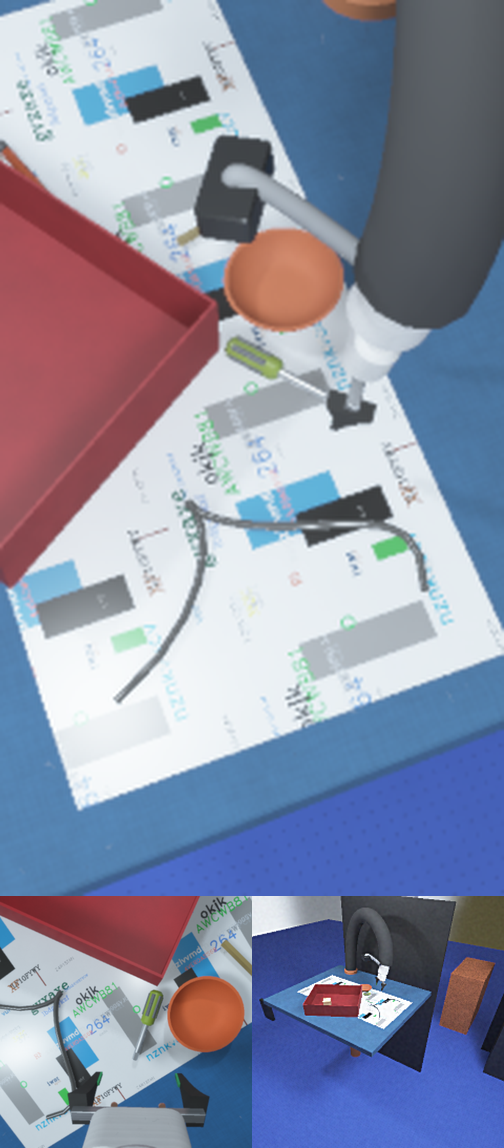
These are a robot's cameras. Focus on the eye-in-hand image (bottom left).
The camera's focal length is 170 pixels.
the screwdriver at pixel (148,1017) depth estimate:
18.9 cm
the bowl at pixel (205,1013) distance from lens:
19.3 cm
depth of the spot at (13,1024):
22.6 cm
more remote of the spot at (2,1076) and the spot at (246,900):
the spot at (2,1076)
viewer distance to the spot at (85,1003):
21.2 cm
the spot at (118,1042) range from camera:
21.3 cm
